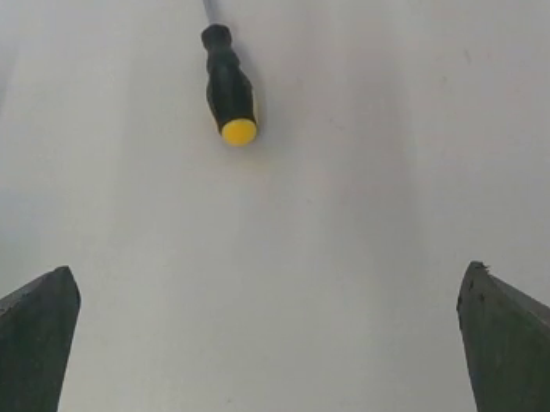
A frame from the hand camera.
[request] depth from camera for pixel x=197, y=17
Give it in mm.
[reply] 391 mm
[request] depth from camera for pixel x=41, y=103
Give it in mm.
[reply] 377 mm
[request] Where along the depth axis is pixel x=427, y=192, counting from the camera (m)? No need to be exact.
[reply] 0.31 m
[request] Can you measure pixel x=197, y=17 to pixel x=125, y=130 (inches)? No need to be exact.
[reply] 3 in
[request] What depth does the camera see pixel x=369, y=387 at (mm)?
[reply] 268 mm
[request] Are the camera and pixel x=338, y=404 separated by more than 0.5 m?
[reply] no
